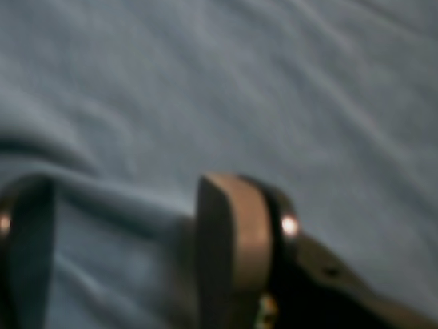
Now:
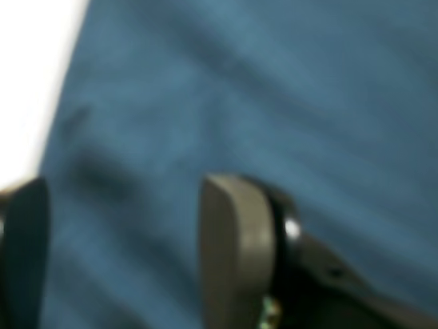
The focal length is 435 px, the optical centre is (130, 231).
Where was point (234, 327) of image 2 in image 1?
on the gripper
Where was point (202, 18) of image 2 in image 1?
out of view
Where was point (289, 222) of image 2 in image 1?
on the gripper
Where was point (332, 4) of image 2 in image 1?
out of view
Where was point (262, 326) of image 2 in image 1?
on the gripper
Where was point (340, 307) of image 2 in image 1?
on the gripper
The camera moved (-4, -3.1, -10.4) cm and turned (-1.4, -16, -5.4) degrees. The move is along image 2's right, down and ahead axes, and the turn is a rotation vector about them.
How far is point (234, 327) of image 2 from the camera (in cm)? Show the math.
Match in image 1: it moves with the camera, so can't triangulate
Depth by eye ≈ 9.2 cm
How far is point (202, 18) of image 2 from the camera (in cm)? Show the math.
Match in image 1: out of view, so can't triangulate
Depth by eye ≈ 22.8 cm
